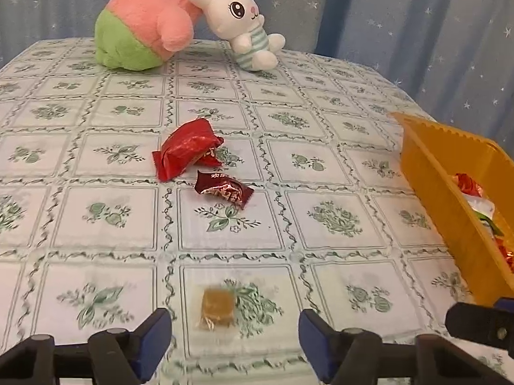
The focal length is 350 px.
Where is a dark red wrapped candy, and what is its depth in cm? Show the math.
Pixel: (224, 188)
Endpoints: (196, 178), (250, 198)
Apparent span = √((250 - 196)² + (198 - 178)²) = 58 px
Real span ≈ 5.0 cm
Depth = focal length × real span / apparent span = 350 × 5.0 / 58 = 30.2 cm
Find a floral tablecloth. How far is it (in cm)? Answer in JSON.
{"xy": [14, 216], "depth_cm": 24.9}
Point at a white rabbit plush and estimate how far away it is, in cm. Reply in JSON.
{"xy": [246, 26], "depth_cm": 48.2}
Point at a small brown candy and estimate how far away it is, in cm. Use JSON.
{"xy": [217, 307], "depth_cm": 22.1}
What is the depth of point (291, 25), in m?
0.681
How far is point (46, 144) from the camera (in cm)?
32.1
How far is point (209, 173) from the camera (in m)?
0.310
